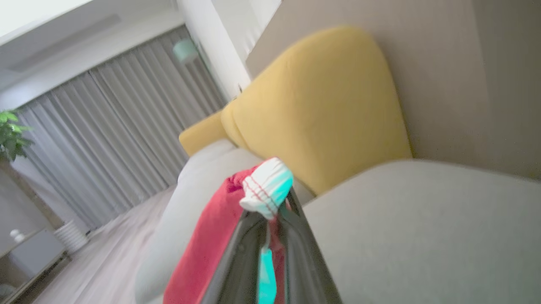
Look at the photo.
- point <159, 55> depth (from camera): 310.3 cm
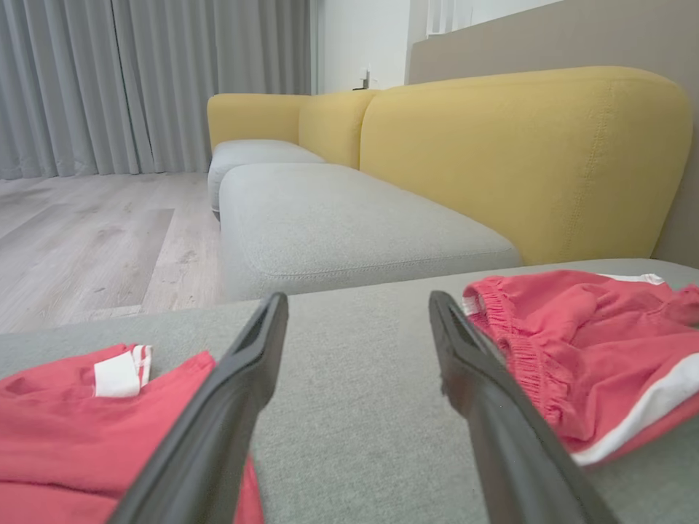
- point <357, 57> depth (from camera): 231.4 cm
